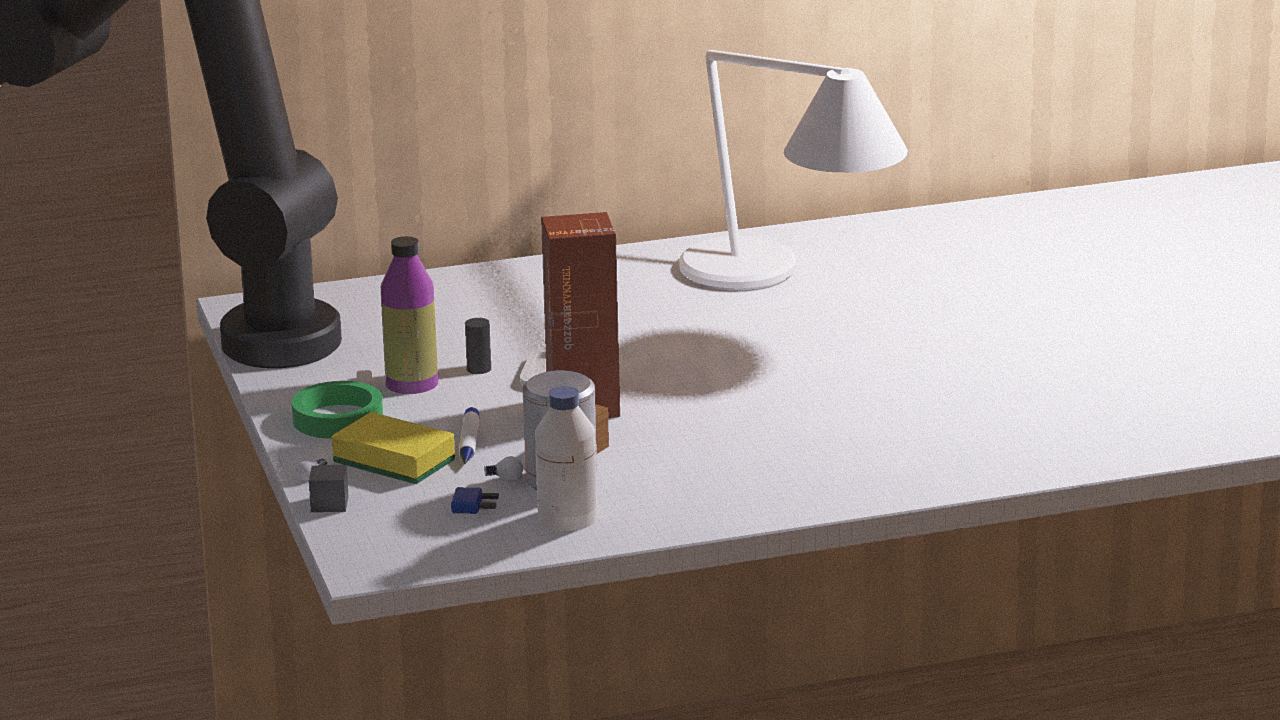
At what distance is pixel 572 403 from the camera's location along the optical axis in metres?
3.308

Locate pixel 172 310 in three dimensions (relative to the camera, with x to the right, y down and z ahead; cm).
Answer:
(-78.7, -8.3, 561.0)

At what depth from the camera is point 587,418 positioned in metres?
3.334

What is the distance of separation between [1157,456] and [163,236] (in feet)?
9.277

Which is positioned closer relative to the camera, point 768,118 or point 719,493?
point 719,493

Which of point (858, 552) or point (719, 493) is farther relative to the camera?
point (858, 552)

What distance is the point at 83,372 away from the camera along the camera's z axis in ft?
17.657

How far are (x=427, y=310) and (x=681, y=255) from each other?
0.450 metres

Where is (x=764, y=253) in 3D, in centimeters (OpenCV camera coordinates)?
(14.8, -12.7, 396.5)

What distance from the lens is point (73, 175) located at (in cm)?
621.2

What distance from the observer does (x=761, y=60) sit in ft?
12.462

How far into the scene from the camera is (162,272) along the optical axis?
5766 millimetres

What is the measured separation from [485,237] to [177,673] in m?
0.840

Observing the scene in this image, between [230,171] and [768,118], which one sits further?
[768,118]

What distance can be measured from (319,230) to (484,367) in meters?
0.248

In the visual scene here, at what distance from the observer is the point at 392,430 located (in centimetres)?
349.9

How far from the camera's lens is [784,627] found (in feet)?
14.309
